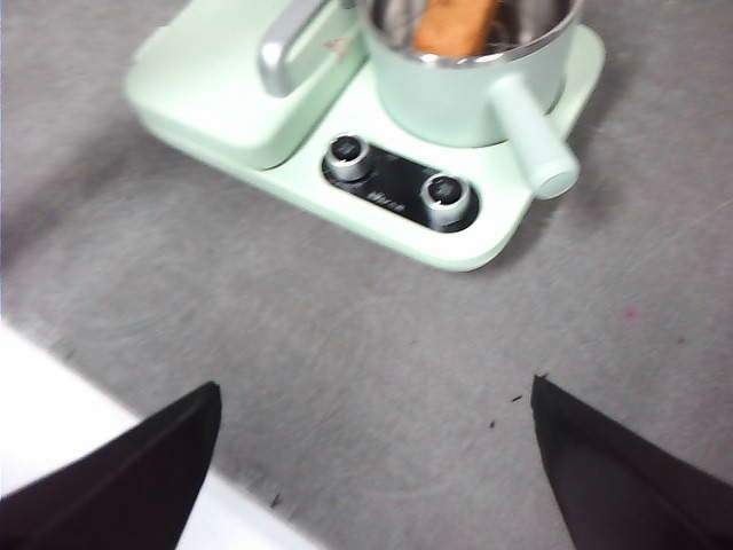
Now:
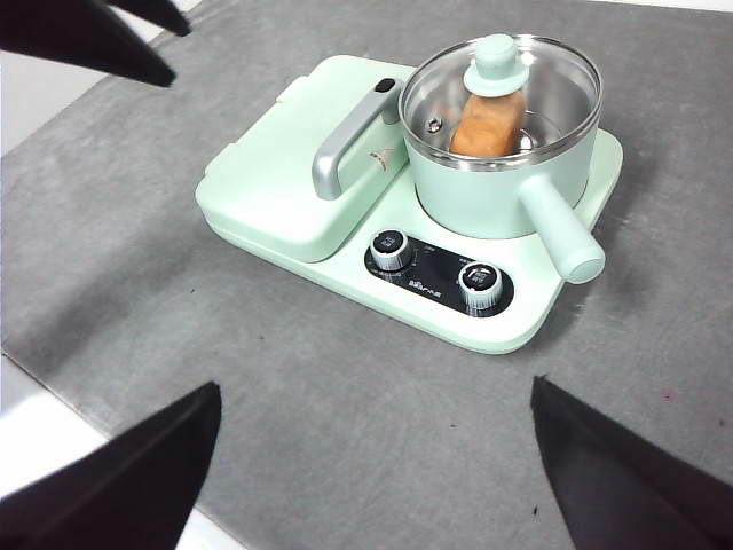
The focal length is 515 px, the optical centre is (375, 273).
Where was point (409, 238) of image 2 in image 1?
[370, 145]
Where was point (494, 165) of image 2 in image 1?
[462, 62]
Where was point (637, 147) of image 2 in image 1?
[618, 47]
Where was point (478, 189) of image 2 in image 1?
[448, 90]
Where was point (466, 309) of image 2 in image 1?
[430, 225]
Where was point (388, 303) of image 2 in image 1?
[347, 216]
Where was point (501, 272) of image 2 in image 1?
[468, 184]
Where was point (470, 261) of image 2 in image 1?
[435, 172]
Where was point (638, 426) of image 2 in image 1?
[596, 343]
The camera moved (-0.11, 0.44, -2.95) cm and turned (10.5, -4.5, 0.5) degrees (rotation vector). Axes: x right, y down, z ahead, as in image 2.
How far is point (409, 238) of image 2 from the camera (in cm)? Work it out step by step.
In image 1: (370, 145)
Lens distortion: small
With the camera's turn undone = (370, 145) rotated by (-10.5, 4.5, -0.5) degrees = (410, 242)
Parallax in y = 242 - 238 = 4 px, too small to triangulate
Depth ≈ 45.5 cm
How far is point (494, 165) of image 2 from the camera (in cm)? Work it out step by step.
In image 1: (462, 62)
Lens distortion: small
With the camera's turn undone = (462, 62) rotated by (-10.5, 4.5, -0.5) degrees = (497, 162)
Parallax in x = 497 - 494 = 3 px, too small to triangulate
Depth ≈ 37.3 cm
